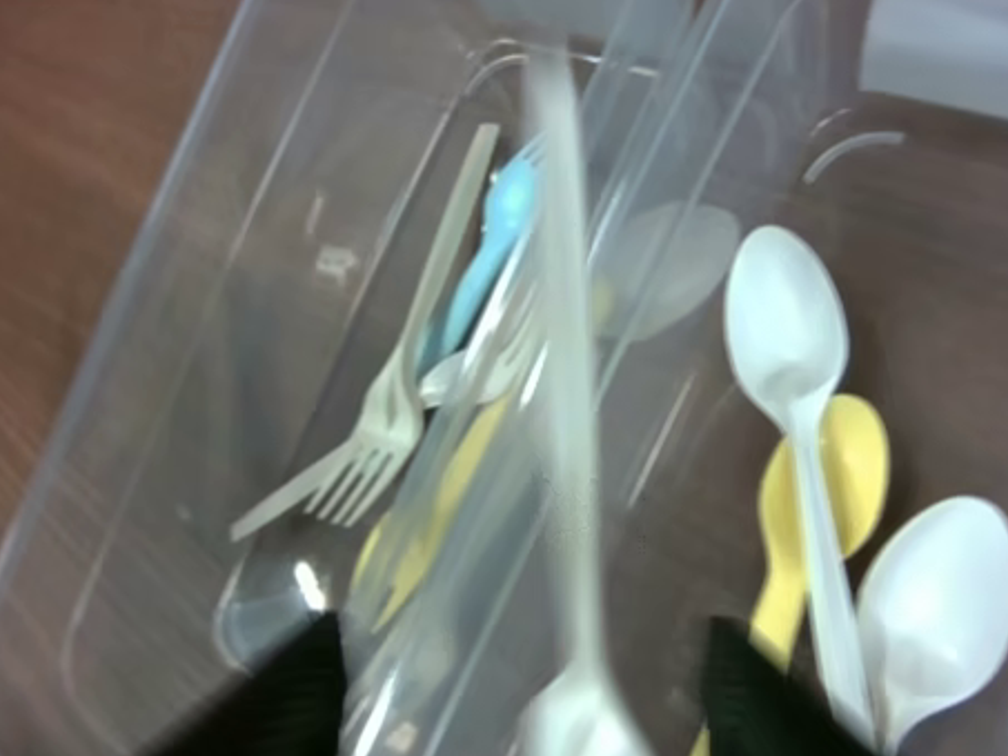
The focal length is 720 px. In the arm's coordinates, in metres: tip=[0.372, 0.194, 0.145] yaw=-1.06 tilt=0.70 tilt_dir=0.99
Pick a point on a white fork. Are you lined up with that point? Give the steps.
White fork: at (343, 481)
Where the gripper would land if it went straight down: (696, 567)
Offset right in the picture ≈ -0.134 m
Offset up in the picture ≈ 0.029 m
Picture right, in the arm's axes = (cos(yaw), sin(yaw)) = (cos(-1.06), sin(-1.06)) = (0.489, -0.872)
Picture up, in the arm's axes = (-sin(yaw), cos(yaw)) = (0.872, 0.489)
Move = offset right × picture right + offset up × picture up = -0.134 × (0.489, -0.872) + 0.029 × (0.872, 0.489) = (-0.040, 0.131) m
New position = tip + move = (0.372, 0.194) + (-0.040, 0.131) = (0.332, 0.325) m
Length of the move = √((-0.040)² + 0.131²) = 0.137 m
Lined up (within 0.02 m)? 0.137 ≥ 0.02, so no
